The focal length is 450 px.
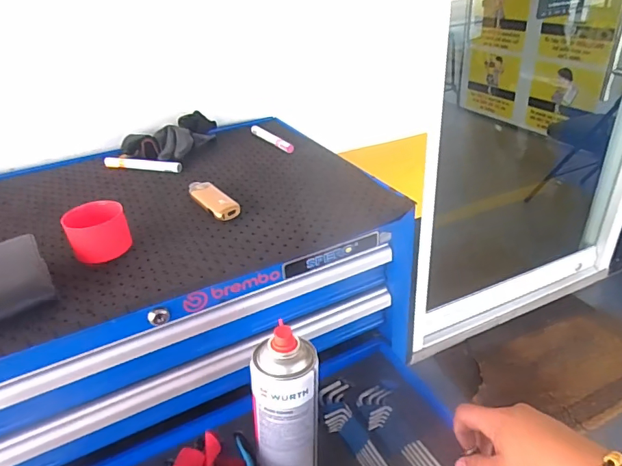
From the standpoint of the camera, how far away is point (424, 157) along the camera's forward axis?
118.8 cm

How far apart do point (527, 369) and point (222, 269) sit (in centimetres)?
136.4

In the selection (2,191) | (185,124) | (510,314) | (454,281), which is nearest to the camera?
(2,191)

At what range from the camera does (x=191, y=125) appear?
0.81 meters

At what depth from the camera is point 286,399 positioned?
0.42 meters

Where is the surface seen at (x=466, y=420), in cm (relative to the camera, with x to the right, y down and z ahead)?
(15.3, 18.5, 44.2)

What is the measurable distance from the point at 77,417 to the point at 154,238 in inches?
9.66

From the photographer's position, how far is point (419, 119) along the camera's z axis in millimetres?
1160

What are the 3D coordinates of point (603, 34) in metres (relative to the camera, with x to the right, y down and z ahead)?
(1.223, -0.832, 1.879)

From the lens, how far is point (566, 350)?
61.50 inches

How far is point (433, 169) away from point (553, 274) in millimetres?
906

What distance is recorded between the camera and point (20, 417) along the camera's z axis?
0.52 m

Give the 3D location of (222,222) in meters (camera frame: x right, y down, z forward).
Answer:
(-0.113, -0.014, 0.574)

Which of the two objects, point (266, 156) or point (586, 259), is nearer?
point (266, 156)

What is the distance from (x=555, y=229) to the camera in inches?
87.48

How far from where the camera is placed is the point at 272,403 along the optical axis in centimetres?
42.0

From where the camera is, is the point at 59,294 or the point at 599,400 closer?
the point at 59,294

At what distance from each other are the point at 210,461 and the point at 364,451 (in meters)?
0.21

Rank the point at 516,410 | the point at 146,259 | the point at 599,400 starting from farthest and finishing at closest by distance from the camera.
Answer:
the point at 599,400 → the point at 146,259 → the point at 516,410

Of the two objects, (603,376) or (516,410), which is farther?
(603,376)

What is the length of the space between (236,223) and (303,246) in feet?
0.33

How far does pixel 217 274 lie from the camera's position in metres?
0.49

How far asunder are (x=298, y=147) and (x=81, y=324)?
0.45 metres
